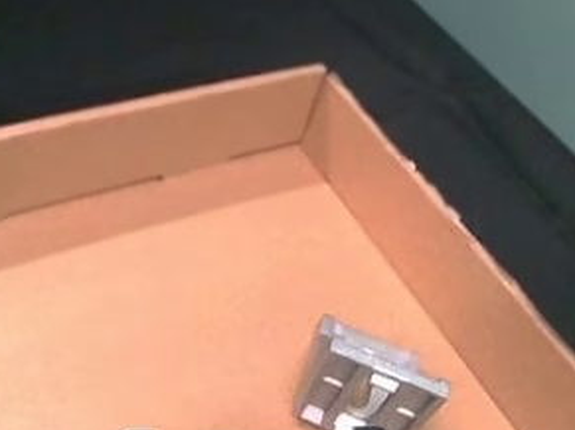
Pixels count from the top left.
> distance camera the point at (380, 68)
38.9 centimeters
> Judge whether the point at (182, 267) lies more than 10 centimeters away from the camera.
yep
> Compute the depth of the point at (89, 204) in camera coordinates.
28.4 centimeters
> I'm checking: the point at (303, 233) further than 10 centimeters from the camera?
yep
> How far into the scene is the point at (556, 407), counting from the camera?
26.0 centimeters
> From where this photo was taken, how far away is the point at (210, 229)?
29.3 centimeters
